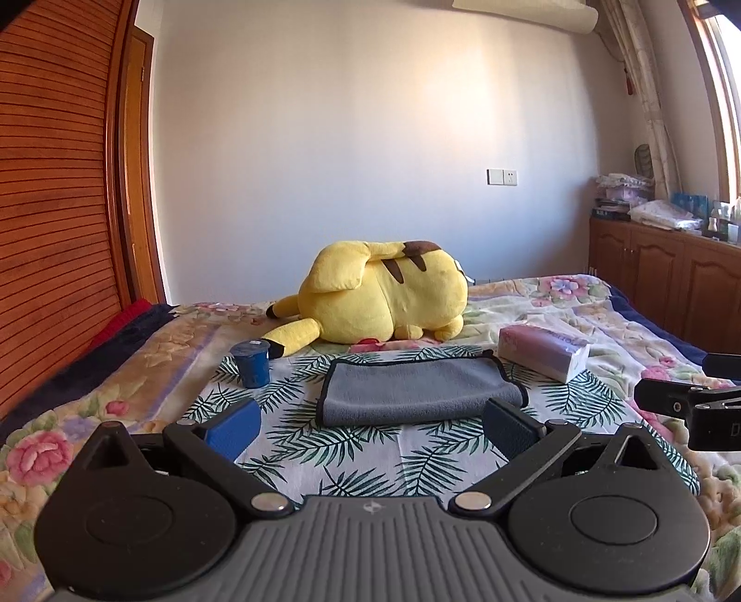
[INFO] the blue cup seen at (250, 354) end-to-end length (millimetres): 81
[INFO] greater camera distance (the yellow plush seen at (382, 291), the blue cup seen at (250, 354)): yellow plush
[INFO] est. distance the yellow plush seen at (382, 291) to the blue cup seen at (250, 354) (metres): 0.332
